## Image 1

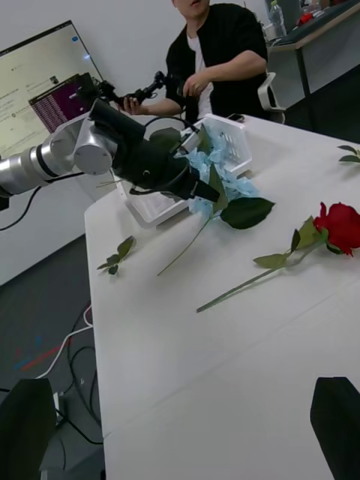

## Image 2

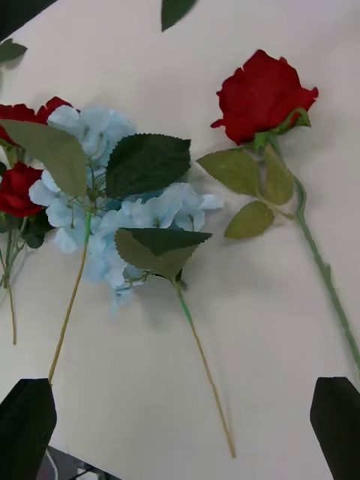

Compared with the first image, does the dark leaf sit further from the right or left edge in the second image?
right

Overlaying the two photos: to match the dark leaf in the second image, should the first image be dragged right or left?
left

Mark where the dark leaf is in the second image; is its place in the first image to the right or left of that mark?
right

